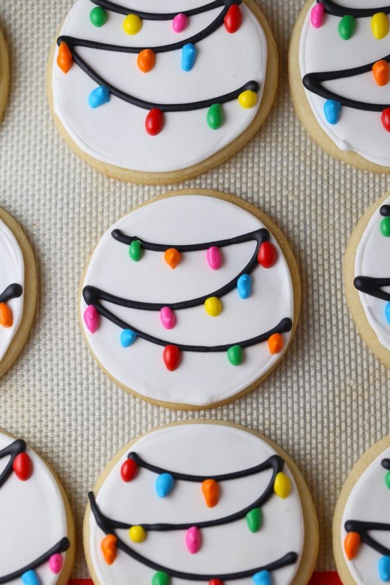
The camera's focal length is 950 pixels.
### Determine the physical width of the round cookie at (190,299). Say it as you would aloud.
Eight centimetres

